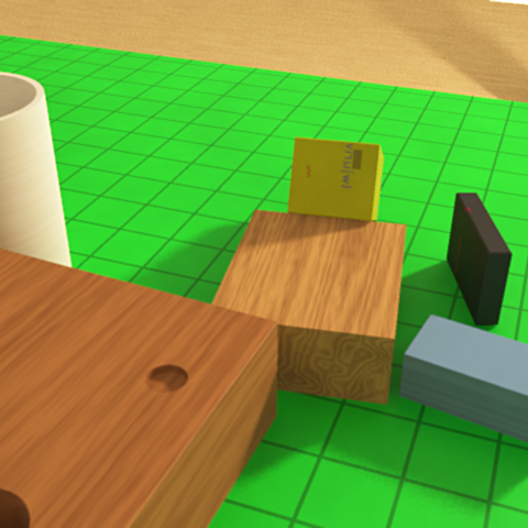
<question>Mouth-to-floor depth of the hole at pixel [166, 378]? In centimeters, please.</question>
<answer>0.3</answer>
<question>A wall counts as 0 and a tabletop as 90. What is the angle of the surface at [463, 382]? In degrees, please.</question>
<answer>0</answer>
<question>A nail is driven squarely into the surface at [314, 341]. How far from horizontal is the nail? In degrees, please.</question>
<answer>0</answer>
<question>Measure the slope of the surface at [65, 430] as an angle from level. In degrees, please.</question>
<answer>0</answer>
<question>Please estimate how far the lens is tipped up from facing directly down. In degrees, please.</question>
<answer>58</answer>
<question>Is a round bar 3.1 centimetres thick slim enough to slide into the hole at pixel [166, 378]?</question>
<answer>no</answer>
